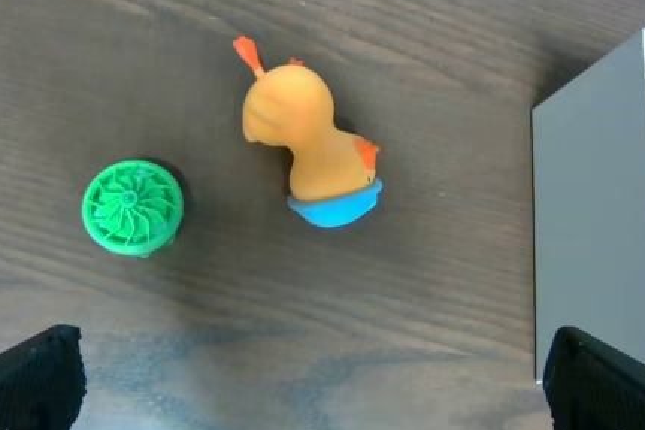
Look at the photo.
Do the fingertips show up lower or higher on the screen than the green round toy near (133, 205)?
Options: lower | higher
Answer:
lower
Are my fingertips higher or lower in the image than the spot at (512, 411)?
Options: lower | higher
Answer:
higher
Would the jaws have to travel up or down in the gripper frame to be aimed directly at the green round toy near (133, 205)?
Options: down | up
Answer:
down
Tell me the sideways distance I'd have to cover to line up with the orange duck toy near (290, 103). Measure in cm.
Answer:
Left: 0.9 cm
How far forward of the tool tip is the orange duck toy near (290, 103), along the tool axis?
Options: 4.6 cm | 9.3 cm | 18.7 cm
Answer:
18.7 cm
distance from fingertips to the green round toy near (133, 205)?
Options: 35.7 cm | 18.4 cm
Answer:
18.4 cm
